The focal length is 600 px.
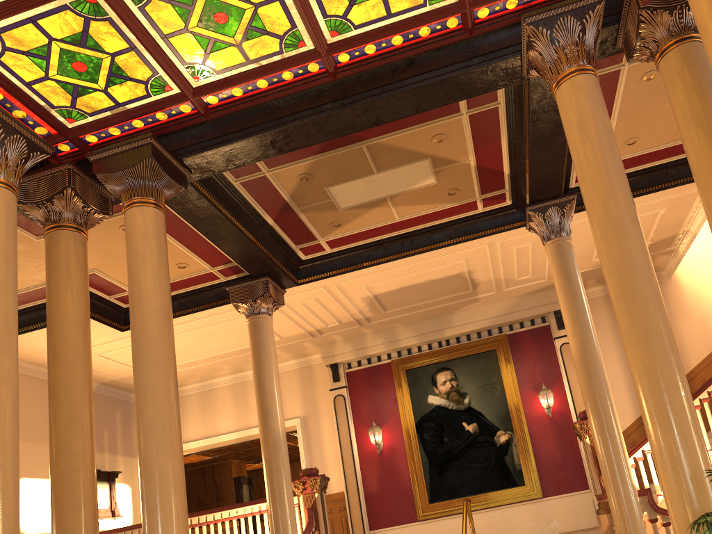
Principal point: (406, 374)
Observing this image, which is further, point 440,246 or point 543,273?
point 543,273

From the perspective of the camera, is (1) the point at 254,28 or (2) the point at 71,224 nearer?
(1) the point at 254,28

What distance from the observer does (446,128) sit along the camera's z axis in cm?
656

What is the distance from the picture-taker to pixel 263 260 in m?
8.06

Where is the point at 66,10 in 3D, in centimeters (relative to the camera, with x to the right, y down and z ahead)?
(-250, -266, 441)

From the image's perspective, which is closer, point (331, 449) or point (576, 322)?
point (576, 322)

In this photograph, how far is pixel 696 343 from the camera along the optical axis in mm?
12183

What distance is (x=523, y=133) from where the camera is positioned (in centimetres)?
658

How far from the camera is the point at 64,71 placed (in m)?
4.93

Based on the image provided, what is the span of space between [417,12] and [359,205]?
2.96 m

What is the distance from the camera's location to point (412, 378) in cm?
1298

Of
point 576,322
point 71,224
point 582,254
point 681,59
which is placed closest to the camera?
point 681,59

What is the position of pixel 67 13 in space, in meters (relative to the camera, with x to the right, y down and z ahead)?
(-2.51, -2.65, 4.44)

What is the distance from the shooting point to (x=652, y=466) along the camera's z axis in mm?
8307

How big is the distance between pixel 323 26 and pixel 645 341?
143 inches

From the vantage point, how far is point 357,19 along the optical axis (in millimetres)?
4946

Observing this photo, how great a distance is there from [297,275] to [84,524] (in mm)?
4935

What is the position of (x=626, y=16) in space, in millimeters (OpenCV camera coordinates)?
(1793, -2945, 4968)

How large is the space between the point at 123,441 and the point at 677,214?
39.4 feet

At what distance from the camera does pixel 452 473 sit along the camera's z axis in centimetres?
1238

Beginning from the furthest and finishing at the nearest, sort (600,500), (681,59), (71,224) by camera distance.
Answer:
(600,500), (71,224), (681,59)

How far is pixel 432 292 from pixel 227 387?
5.68 metres

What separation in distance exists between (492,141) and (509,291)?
5388mm
